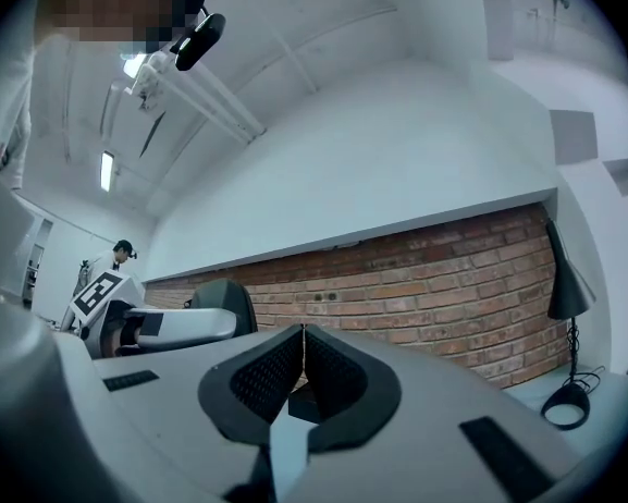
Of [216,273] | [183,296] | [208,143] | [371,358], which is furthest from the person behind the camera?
[208,143]

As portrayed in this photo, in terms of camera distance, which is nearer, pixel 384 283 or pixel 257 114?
pixel 384 283

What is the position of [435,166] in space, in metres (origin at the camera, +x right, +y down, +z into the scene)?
(0.516, -0.354, 0.561)

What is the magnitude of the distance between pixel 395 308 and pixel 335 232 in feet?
1.290

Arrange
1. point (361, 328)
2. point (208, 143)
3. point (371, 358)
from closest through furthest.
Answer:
point (371, 358) → point (361, 328) → point (208, 143)

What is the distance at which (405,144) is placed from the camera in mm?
664

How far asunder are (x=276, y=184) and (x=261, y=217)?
24.7cm

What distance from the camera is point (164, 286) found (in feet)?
6.524

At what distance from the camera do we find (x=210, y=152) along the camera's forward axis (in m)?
1.887

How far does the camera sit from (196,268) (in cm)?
125.7

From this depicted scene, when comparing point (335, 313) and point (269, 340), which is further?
point (335, 313)

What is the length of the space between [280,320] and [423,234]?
808 millimetres

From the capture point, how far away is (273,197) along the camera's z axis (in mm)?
1002

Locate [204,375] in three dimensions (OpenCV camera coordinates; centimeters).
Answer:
(-4.1, 4.8, 4.7)

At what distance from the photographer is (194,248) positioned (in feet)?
4.598

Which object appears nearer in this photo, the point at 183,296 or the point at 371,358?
the point at 371,358

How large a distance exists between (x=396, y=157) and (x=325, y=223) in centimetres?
46.2

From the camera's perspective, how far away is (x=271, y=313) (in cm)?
88.1

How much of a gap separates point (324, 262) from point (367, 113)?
3.285 feet

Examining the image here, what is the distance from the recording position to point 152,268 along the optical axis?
7.053 feet

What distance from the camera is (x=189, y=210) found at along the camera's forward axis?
182.5 cm

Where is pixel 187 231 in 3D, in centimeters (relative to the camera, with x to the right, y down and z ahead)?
(-148.2, -23.3, 163.1)

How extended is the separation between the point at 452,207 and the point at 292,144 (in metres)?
1.146
